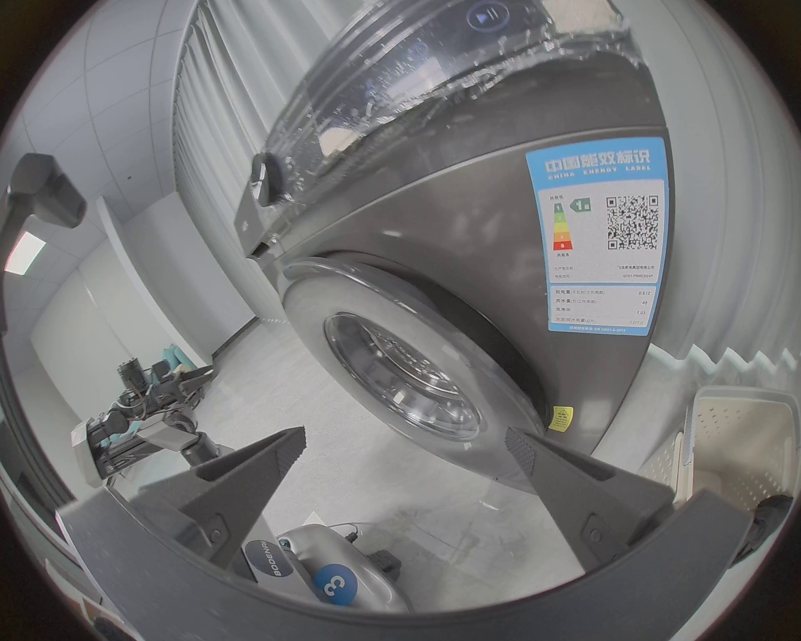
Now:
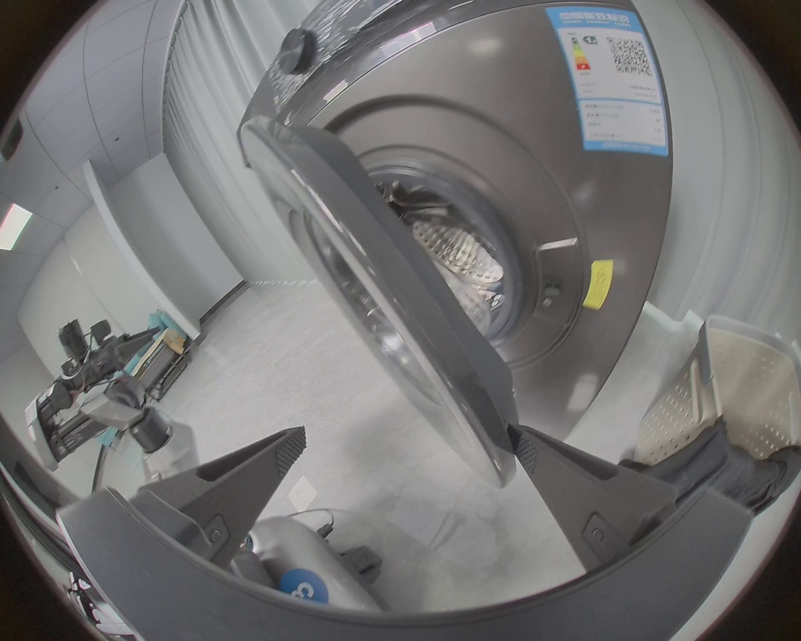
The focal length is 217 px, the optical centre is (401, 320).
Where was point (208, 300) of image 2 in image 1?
[220, 335]
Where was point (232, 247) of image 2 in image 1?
[244, 286]
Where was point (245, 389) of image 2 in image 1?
[258, 432]
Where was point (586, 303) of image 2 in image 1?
[551, 427]
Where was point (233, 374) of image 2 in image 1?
[246, 416]
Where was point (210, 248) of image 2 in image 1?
[222, 285]
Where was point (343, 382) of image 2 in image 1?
[351, 433]
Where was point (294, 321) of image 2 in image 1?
[305, 366]
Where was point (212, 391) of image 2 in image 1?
[226, 431]
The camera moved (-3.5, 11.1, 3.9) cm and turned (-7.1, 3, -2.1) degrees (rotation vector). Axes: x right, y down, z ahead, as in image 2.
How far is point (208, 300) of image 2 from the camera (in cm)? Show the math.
Match in image 1: (220, 335)
Lens distortion: too large to triangulate
Depth by eye ≈ 271.5 cm
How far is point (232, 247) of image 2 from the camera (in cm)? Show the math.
Match in image 1: (244, 286)
Lens distortion: too large to triangulate
Depth by eye ≈ 235.3 cm
